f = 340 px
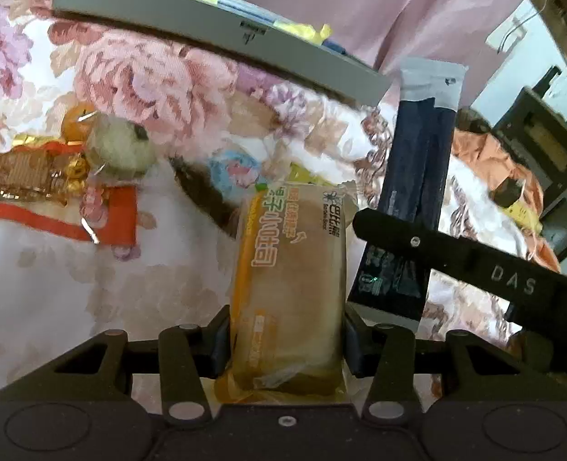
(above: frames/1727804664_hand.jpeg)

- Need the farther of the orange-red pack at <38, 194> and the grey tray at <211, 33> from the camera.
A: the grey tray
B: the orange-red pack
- A
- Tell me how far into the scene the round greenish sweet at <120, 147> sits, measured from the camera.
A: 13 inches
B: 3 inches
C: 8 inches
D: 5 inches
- C
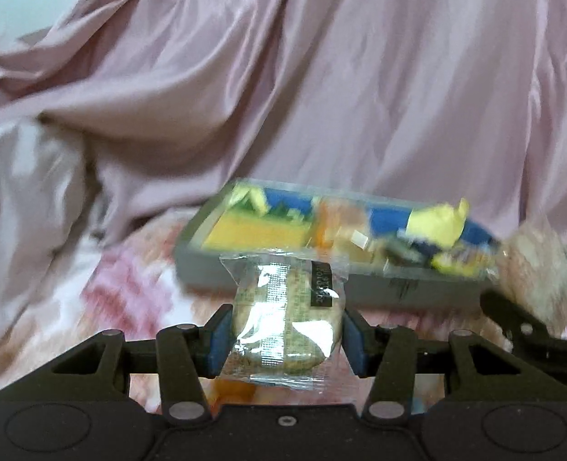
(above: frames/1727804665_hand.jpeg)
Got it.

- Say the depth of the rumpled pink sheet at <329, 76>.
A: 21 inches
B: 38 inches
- A
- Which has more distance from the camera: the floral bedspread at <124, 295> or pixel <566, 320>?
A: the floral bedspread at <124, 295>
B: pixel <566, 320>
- A
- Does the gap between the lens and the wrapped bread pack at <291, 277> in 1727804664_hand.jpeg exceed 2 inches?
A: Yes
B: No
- A
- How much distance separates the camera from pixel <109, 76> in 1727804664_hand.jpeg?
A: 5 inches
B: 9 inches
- B
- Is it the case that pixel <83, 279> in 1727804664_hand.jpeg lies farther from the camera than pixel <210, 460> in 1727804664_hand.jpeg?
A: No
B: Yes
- B
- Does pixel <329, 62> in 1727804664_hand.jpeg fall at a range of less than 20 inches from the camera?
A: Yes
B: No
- A
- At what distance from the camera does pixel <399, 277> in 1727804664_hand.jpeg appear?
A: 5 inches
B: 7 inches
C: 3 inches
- B
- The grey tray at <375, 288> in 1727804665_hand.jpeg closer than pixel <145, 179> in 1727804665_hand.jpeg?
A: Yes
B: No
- A
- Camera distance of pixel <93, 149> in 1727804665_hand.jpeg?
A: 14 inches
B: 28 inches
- A
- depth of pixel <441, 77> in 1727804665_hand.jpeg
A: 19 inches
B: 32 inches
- A
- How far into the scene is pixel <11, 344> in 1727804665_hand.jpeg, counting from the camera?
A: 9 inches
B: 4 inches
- A
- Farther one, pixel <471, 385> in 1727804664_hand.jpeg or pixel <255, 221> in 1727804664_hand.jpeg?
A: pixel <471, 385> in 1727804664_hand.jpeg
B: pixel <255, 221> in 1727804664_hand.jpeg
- B
